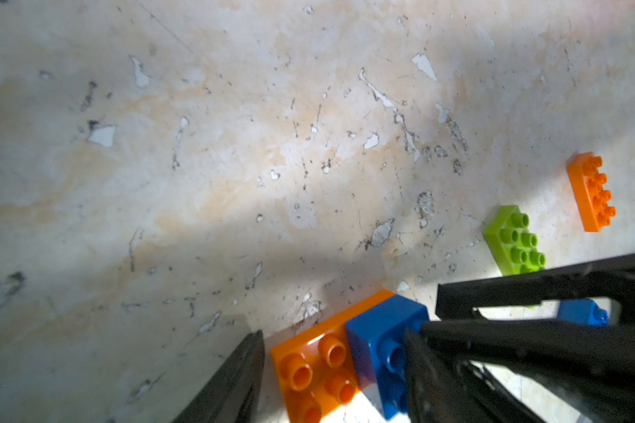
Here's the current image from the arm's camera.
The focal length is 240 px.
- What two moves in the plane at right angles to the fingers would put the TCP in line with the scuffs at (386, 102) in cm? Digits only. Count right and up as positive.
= (+2.7, +7.7)
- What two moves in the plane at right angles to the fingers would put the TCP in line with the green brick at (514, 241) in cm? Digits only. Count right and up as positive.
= (+11.2, +0.3)
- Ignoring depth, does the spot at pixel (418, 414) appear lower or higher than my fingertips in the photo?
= lower
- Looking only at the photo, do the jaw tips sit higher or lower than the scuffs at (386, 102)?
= lower
